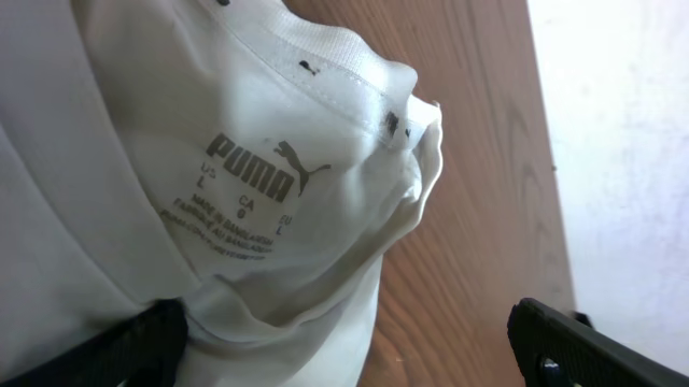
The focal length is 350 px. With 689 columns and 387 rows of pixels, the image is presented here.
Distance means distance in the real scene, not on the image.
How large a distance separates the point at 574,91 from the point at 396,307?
1.091 ft

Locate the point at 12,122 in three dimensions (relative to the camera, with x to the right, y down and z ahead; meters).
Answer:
(-0.073, -0.016, 0.075)

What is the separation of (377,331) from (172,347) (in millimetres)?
128

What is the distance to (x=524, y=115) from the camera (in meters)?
0.360

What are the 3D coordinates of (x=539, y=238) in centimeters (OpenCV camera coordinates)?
(26.0, 5.9, 46.9)

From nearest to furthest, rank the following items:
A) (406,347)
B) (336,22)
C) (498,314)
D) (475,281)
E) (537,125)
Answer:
(336,22), (406,347), (475,281), (498,314), (537,125)

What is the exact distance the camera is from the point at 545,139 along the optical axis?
0.429 m

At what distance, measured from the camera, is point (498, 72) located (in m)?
0.297

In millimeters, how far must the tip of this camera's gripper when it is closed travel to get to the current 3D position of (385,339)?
122

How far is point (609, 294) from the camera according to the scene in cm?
67.1

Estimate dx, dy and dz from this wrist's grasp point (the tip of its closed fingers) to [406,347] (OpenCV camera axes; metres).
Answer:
(0.039, 0.065, 0.128)

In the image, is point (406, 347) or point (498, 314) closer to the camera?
point (406, 347)

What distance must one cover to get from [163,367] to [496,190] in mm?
303

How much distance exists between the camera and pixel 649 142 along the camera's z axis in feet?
1.264

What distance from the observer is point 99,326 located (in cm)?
8.9

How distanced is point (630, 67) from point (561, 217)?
29.1cm

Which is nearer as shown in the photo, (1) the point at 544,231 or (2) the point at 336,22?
(2) the point at 336,22

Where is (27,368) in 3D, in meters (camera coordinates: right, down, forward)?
(-0.074, 0.040, 0.080)

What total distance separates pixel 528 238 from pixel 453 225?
0.217 metres

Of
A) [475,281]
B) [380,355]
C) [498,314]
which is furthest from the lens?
[498,314]

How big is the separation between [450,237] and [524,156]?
184 millimetres

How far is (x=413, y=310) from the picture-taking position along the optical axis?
225mm

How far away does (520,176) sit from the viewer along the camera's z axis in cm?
37.2

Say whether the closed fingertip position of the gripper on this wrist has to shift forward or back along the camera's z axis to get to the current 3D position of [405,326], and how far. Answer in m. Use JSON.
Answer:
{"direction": "forward", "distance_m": 0.124}

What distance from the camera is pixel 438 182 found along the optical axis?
0.766 feet

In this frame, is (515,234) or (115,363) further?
(515,234)

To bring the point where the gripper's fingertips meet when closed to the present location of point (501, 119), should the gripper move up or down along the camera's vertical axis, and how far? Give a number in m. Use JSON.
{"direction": "up", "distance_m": 0.100}
